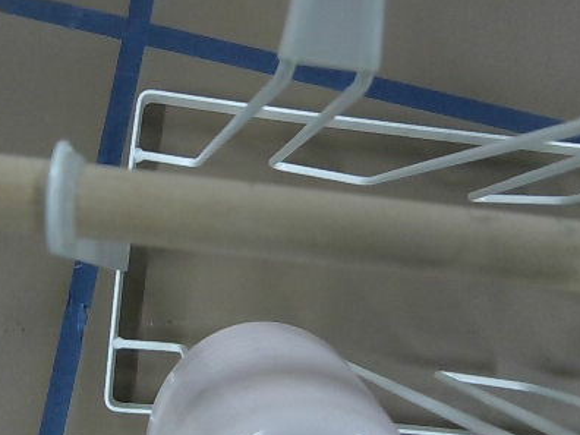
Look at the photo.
Estimate the distance between the camera and the spot at pixel x=191, y=306. (Unit: centimeters) A rough figure will do. Leave out the unit.
28

Is the spot at pixel x=271, y=418 or the spot at pixel x=557, y=381 the nearer one?
spot at pixel x=271, y=418

Which of the spot at pixel x=82, y=180 and the spot at pixel x=482, y=305 is the camera farther from?
spot at pixel x=482, y=305

What depth does the camera see the spot at pixel x=467, y=356 at? (Unit: centimeters) A rough figure will do. Leave out the unit.
30

